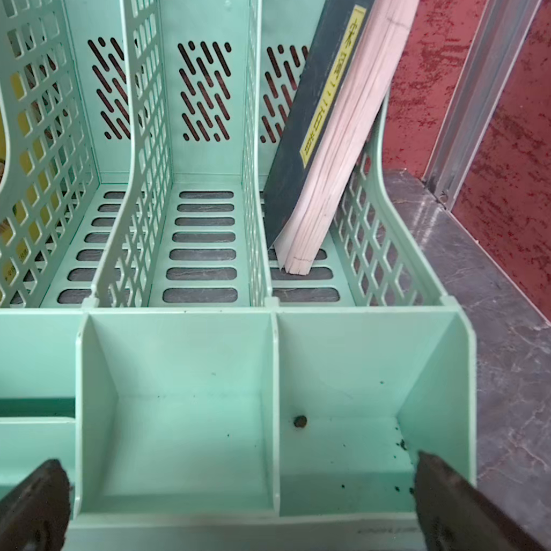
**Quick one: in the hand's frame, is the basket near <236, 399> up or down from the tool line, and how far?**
Move the gripper 5.4 cm down.

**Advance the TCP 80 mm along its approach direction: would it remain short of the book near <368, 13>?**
yes

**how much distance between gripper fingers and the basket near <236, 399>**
Close to 9.8 cm.

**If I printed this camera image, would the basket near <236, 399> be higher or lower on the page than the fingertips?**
The basket near <236, 399> is higher in the camera image.

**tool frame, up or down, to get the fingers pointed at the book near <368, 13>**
Move up.

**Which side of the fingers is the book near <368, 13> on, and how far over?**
About 7.3 cm right, I think.

